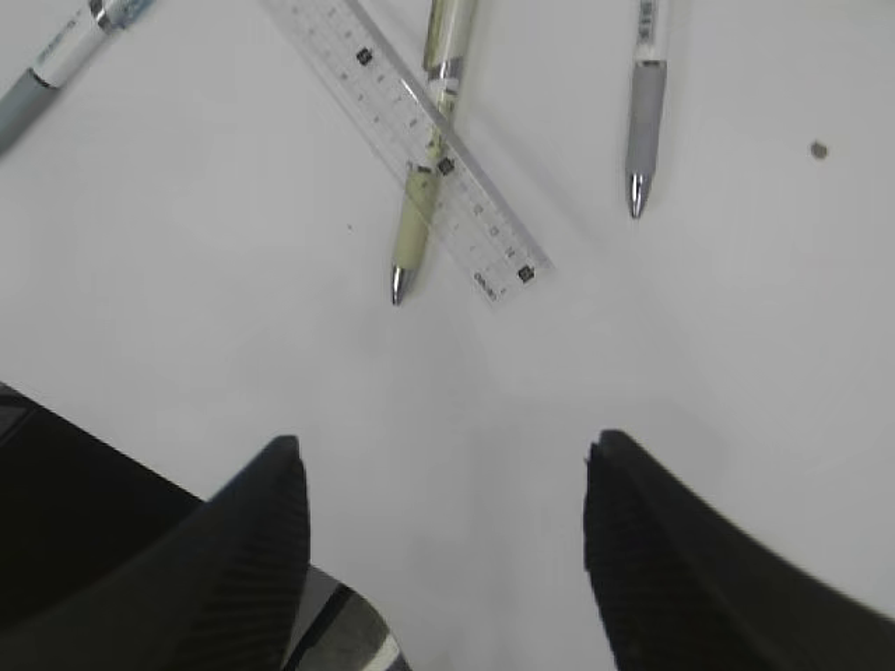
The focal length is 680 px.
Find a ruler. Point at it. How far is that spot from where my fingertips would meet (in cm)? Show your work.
Where the fingertips would meet: pixel (444, 452), depth: about 12.1 cm
Ruler: pixel (333, 34), depth: about 26.2 cm
Ahead = object depth - fingertip depth = 26.2 - 12.1 = 14.1 cm
Right of the fingertips: about -4.3 cm
Down from the fingertips: about -13.0 cm
Distance = sqrt(ahead^2 + right^2 + down^2) = sqrt(14.1^2 + (-4.3)^2 + (-13.0)^2) = 19.7 cm
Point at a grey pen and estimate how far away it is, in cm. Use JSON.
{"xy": [63, 49], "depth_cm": 26.3}
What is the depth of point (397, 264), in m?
0.272
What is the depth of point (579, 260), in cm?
27.5
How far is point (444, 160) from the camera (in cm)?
26.0
